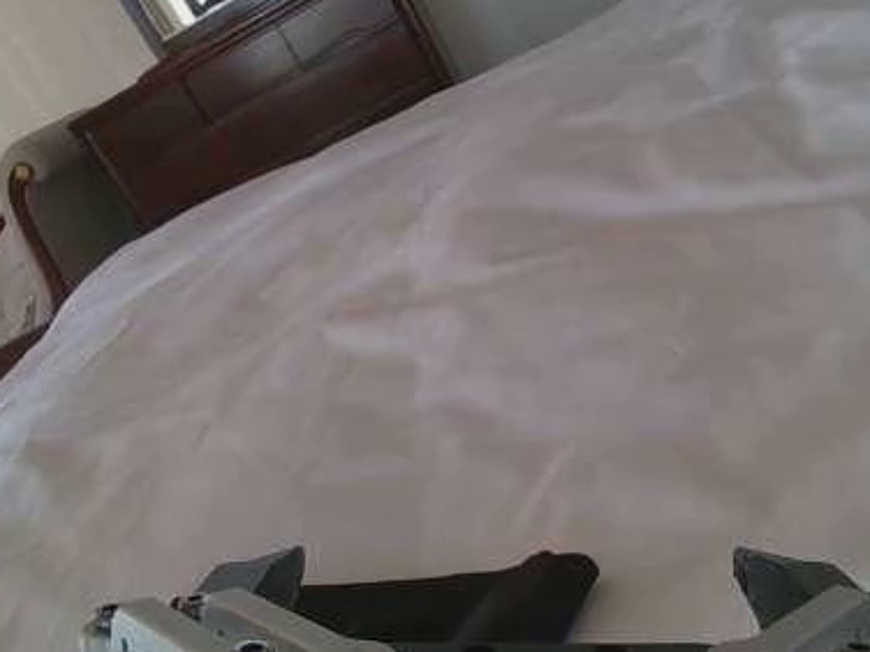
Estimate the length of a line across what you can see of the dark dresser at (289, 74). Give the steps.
Physical span ~ 114.5 cm
Edges: (105, 167), (417, 10)
Span in the image = sqrt((417 - 105)**2 + (167 - 10)**2) = 349 px
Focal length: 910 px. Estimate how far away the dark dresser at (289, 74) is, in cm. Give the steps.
Depth = focal length * physical span / span in the image = 910 * 114.5 / 349 = 298.6 cm
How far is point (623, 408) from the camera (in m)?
0.42
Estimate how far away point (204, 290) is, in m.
0.95
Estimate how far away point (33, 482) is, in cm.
69.2
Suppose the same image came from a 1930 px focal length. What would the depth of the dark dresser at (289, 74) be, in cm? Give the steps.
Depth = focal length * physical span / span in the image = 1930 * 114.5 / 349 = 633.2 cm
